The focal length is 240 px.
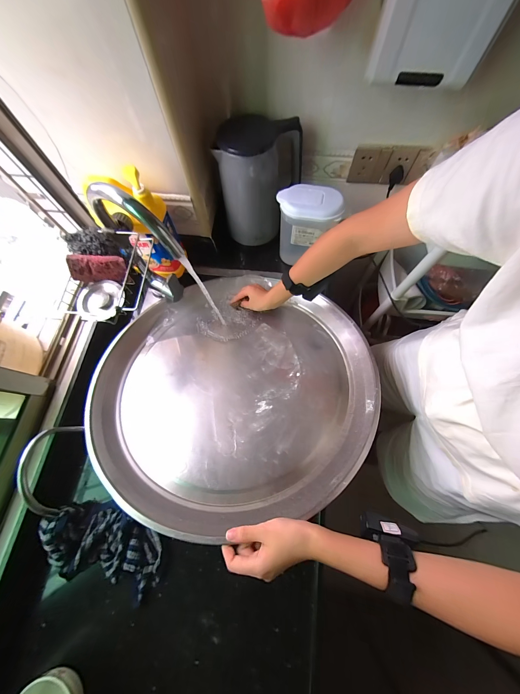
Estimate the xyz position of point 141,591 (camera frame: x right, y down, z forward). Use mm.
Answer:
(-218, 452, 445)

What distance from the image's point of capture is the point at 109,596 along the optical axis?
0.45m

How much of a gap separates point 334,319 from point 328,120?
0.43m

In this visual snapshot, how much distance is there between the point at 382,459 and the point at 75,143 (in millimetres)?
1035

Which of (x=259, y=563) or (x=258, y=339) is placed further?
(x=258, y=339)

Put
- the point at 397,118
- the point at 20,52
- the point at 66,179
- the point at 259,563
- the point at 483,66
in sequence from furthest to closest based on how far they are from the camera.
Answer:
the point at 66,179, the point at 397,118, the point at 483,66, the point at 20,52, the point at 259,563

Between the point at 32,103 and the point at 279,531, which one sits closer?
the point at 279,531

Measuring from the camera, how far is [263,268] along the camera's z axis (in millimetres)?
706

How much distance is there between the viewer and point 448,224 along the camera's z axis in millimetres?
218

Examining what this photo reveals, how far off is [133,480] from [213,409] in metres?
0.18

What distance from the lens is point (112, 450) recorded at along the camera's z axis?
17.54 inches

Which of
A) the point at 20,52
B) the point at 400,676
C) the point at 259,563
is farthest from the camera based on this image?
the point at 400,676

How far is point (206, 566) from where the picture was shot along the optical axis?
0.47 meters

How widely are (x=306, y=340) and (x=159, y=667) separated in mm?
668

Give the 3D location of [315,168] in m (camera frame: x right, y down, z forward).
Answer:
(0.149, -0.478, 0.644)

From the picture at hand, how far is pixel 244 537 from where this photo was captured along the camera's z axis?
330 mm

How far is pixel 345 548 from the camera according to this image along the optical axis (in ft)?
0.99

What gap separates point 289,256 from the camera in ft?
2.22

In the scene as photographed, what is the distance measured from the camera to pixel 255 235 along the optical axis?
676mm

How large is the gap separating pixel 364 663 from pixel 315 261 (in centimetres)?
108.1

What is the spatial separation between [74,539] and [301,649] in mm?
454

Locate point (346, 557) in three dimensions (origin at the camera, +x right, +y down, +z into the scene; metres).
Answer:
(0.107, 0.258, 0.295)
